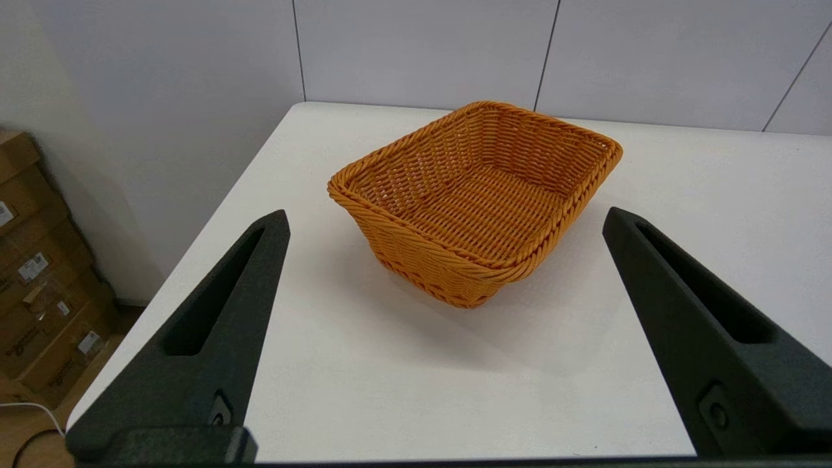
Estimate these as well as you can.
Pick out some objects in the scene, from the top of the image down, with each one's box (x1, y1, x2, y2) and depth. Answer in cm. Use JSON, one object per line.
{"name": "brown wicker basket", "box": [328, 101, 622, 307], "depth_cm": 50.3}
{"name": "brown cardboard box", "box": [0, 129, 40, 183], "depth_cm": 84.4}
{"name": "brown cardboard box", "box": [0, 165, 55, 235], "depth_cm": 86.7}
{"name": "brown cardboard box", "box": [0, 194, 68, 272], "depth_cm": 86.9}
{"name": "brown cardboard box", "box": [0, 220, 92, 311], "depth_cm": 97.6}
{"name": "brown cardboard box", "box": [23, 269, 101, 336], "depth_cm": 97.8}
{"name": "brown cardboard box", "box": [17, 285, 118, 408], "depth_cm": 101.6}
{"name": "brown cardboard box", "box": [0, 305, 50, 379], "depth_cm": 91.1}

